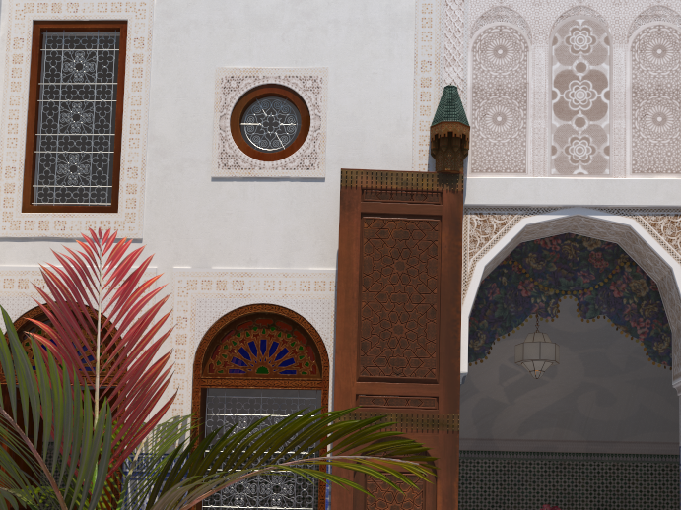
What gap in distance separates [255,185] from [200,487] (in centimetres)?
183

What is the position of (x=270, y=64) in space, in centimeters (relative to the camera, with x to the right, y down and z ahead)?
(-33, -90, 450)

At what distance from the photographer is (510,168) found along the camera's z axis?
13.9 feet

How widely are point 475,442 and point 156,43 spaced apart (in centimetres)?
336

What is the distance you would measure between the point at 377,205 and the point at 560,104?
1006mm

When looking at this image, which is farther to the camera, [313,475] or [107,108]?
[107,108]

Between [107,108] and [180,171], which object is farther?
[107,108]

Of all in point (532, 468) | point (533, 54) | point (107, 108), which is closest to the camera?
point (533, 54)

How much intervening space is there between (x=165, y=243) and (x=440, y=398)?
1517mm

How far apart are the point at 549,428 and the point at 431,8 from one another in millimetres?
3062

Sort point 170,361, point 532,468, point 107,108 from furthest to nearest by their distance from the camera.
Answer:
point 107,108 → point 532,468 → point 170,361

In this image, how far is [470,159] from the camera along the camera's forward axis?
168 inches

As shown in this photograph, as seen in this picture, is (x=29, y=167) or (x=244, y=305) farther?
(x=29, y=167)

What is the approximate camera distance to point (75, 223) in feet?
14.3

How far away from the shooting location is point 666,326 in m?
4.21

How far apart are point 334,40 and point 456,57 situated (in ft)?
1.96

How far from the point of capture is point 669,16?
4.37 metres

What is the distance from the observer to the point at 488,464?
19.8ft

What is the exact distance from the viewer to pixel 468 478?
6028 mm

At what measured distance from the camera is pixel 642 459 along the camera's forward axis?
5.95m

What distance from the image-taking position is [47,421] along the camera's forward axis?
9.46 feet

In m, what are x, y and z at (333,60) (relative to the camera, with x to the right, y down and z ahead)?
(-0.03, -0.91, 4.47)

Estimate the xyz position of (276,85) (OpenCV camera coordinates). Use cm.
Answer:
(-30, -80, 446)
